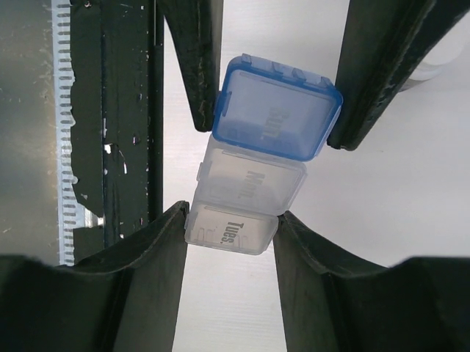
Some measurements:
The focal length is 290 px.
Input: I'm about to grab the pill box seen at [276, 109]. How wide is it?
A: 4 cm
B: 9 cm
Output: A
